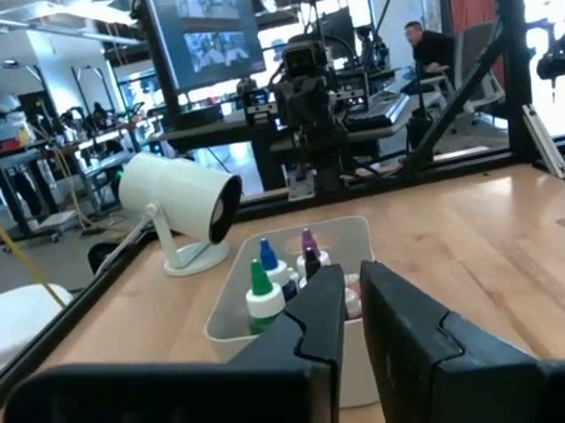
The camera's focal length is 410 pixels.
How far must I push the gripper forward so the fingertips line up with the bottle at (263, 295) (millimeters)? Answer: 164 millimetres
State the up/down offset of the bottle at (263, 295) from the gripper's pointing line in the gripper frame. Give it in millimeters. Answer: down: 114 millimetres
Looking at the gripper, is the bottle at (263, 295) off to its left or its right? Answer: left
